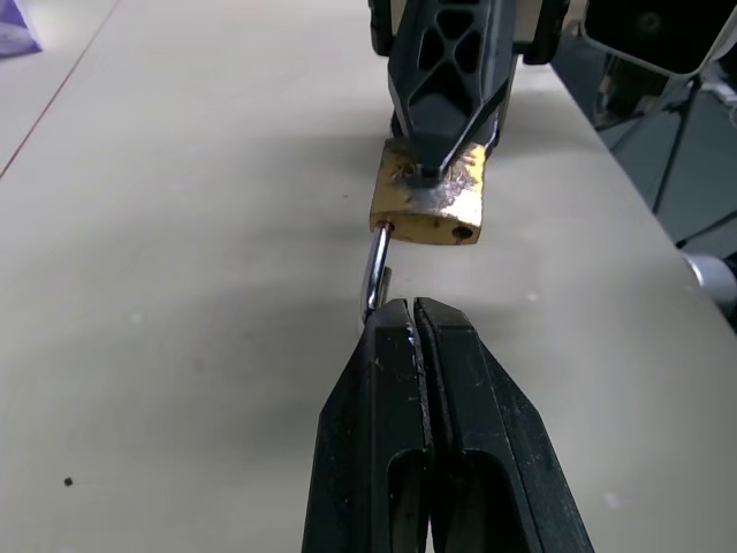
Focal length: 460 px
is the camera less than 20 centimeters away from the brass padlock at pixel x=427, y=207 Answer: Yep.
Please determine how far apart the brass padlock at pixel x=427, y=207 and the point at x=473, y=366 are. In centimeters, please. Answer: Around 4.1 centimeters.
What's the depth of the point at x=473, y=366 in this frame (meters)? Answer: Around 0.070 meters.
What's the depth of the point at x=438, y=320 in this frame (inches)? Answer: Around 3.2 inches.
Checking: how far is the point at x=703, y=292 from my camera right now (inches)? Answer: Around 8.9 inches.
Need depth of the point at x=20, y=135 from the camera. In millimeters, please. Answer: Around 283 millimeters.
